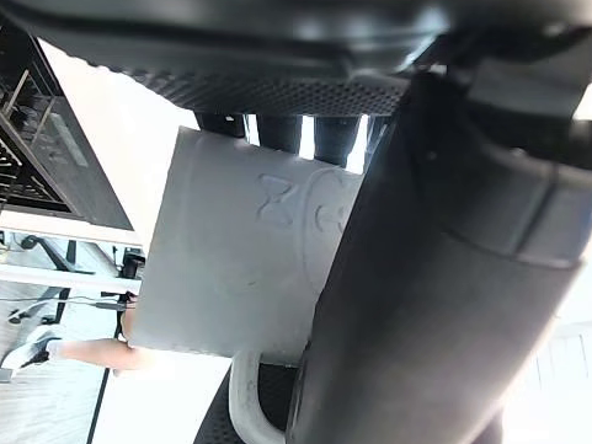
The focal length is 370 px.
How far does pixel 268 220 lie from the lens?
98mm

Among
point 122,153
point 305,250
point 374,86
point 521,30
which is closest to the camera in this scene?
point 521,30

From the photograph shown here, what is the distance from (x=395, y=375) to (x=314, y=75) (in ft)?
0.154

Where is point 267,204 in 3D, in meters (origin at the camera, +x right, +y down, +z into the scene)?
(-0.007, -0.005, 0.099)

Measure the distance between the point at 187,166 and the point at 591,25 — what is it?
0.280 ft

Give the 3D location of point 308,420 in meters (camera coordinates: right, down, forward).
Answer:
(0.002, 0.037, 0.069)

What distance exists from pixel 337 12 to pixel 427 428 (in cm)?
6.3

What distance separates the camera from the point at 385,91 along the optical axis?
0.235 feet

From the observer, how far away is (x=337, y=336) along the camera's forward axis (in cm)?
6.1

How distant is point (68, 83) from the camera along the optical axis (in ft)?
1.003

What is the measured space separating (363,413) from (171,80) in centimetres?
7.0

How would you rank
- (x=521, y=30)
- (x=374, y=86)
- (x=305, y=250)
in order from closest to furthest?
1. (x=521, y=30)
2. (x=374, y=86)
3. (x=305, y=250)

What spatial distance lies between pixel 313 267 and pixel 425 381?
4.6 centimetres

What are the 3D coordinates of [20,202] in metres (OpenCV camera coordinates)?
(-0.473, -0.035, 0.651)

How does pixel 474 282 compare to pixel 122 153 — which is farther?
pixel 122 153

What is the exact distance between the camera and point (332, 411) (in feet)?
0.209

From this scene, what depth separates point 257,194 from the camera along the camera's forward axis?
9.9cm

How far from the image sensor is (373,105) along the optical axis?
0.254 feet

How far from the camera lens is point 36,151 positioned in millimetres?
492

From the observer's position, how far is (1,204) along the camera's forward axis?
0.650 meters

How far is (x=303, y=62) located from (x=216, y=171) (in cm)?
5.4
